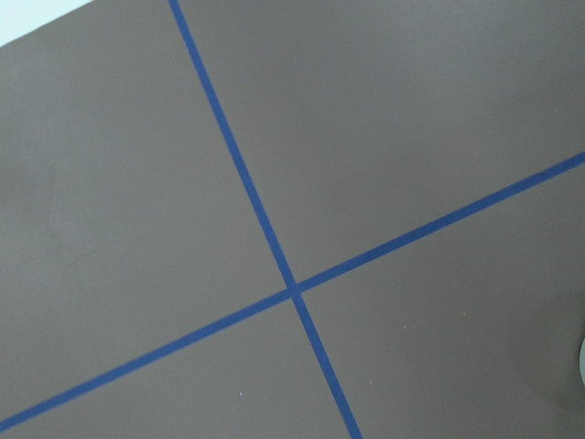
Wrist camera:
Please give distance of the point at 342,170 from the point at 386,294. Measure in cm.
Around 13.6 centimetres.
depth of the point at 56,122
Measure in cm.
That's 49.4 centimetres.
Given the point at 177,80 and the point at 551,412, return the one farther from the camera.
The point at 177,80 lies farther out.
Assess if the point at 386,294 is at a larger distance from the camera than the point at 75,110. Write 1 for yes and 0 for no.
0
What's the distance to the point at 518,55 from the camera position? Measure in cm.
It's about 46.2 centimetres away.
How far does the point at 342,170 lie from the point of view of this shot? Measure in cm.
It's 45.4 centimetres away.
